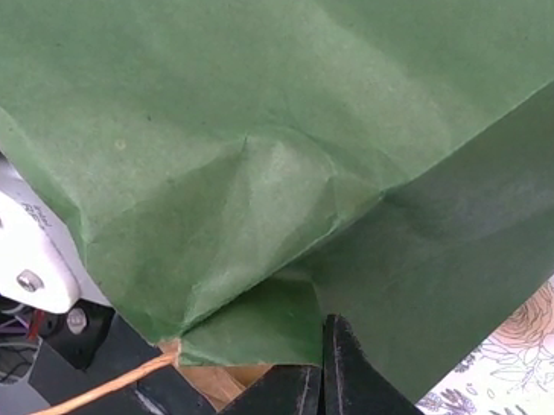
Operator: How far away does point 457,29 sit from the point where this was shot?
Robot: About 13.4 cm.
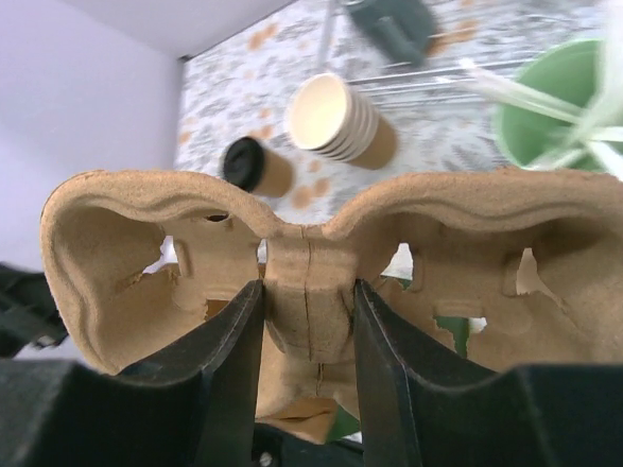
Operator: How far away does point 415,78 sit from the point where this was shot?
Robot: About 55.9 cm.
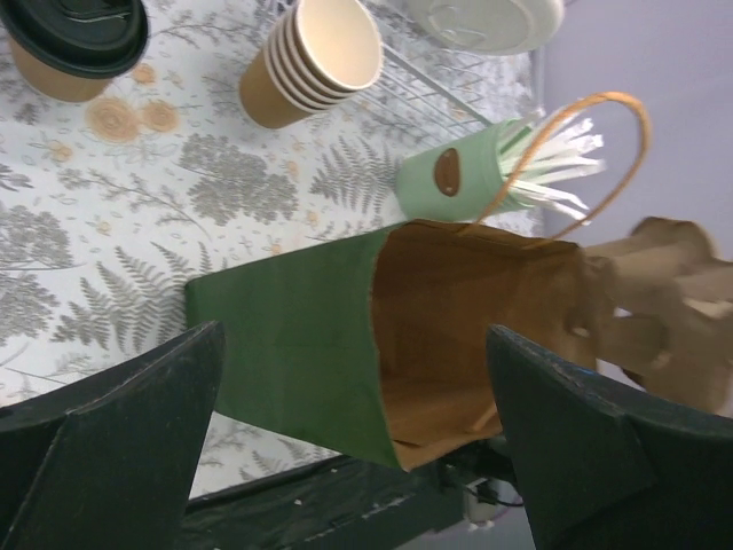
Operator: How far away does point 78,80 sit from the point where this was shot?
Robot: About 30.8 cm.
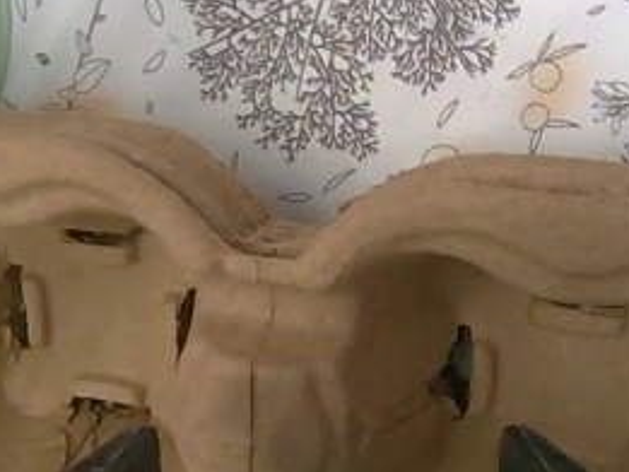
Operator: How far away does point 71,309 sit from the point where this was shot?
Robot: About 23.3 cm.
